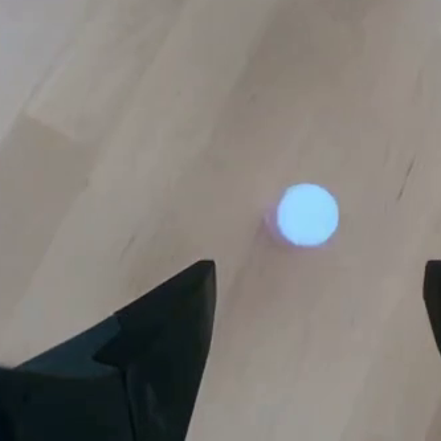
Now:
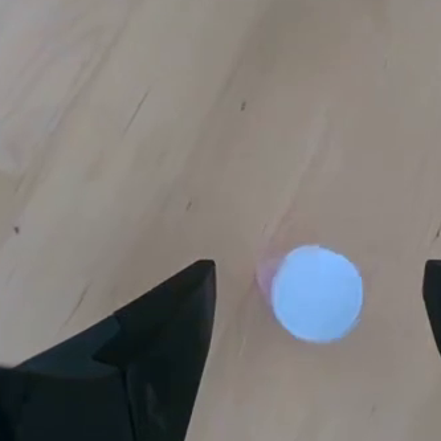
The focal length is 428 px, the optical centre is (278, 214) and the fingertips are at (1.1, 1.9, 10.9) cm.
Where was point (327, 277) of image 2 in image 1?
[315, 204]
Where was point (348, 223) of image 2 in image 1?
[332, 182]
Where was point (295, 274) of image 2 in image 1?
[293, 201]
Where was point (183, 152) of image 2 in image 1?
[206, 133]
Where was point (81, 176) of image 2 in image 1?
[130, 152]
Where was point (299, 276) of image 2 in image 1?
[296, 202]
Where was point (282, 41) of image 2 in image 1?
[281, 50]
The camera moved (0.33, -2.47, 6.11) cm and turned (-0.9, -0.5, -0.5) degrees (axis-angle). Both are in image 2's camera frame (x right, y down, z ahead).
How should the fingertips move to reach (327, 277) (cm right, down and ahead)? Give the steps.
Match in image 1: (315, 204)
Lens distortion: small
With the camera's turn undone = (315, 204) rotated by (0.9, 0.5, 0.5) degrees = (319, 198)
Disparity in y = 198 − 277 = -79 px
Pixels from centre = 198 − 214 = -16 px
Depth = (focal length × move down − pixels from centre × move ahead) / disparity = (428 × (-2.47) − (-16) × 6.11) / (-79) = (-1057.16 − (-97.76)) / (-79) = -959.4 / (-79) = 12.1 cm
Right of the camera = (x − centre x) × depth / focal length = (327 − 278) × 12.1 / 428 = 1.4 cm
Down from the camera = (y − centre y) × depth / focal length = (277 − 214) × 12.1 / 428 = 1.8 cm
Offset = (right, down, depth) − fingertips = (1.4, 1.8, 12.1) − (1.1, 1.9, 10.9) = (0.3, -0.1, 1.2) cm
Between the fingers? maybe
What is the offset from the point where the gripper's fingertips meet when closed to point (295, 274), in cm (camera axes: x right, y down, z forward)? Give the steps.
Match in image 1: (293, 201)
Lens distortion: small
With the camera's turn undone = (293, 201) rotated by (0.9, 0.5, 0.5) degrees = (297, 194)
Disparity in y = 194 − 274 = -80 px
Pixels from centre = 194 − 214 = -20 px
Depth = (focal length × move down − pixels from centre × move ahead) / disparity = (428 × (-2.47) − (-20) × 6.11) / (-80) = (-1057.16 − (-122.2)) / (-80) = -934.96 / (-80) = 11.7 cm
Right of the camera = (x − centre x) × depth / focal length = (295 − 278) × 11.7 / 428 = 0.5 cm
Down from the camera = (y − centre y) × depth / focal length = (274 − 214) × 11.7 / 428 = 1.6 cm
Offset = (right, down, depth) − fingertips = (0.5, 1.6, 11.7) − (1.1, 1.9, 10.9) = (-0.6, -0.3, 0.8) cm
Between the fingers? maybe
